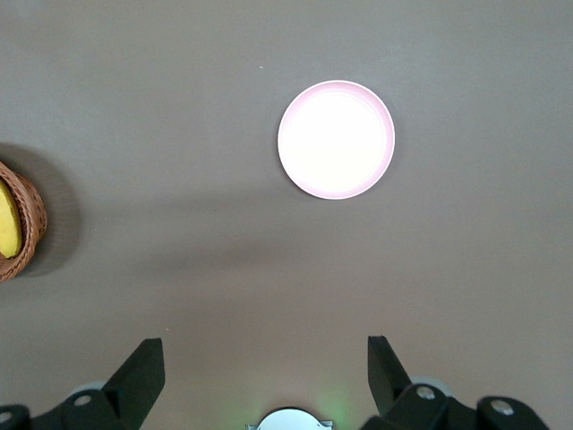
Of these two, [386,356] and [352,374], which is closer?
[386,356]

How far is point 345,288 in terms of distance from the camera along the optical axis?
661 millimetres

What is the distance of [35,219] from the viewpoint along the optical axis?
58.2 centimetres

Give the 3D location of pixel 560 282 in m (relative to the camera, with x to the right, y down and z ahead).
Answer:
(0.517, 0.126, 0.651)

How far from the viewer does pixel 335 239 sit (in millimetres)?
640

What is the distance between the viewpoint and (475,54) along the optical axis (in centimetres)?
56.7

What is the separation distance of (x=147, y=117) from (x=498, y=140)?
61.0 centimetres

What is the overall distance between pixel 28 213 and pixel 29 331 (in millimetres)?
283

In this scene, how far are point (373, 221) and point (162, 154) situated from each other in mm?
397

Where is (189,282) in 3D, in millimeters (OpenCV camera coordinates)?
(-191, 127, 665)

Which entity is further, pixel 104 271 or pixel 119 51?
pixel 104 271

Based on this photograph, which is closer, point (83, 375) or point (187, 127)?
point (187, 127)

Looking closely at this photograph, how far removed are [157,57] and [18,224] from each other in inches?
14.89

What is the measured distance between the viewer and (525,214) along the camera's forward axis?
2.046 feet

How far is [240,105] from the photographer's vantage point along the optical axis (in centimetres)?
59.2

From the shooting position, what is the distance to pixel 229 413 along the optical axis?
72.9 cm

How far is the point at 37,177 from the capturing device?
62.6 cm

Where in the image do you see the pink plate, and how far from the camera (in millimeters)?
(337, 138), 591 millimeters
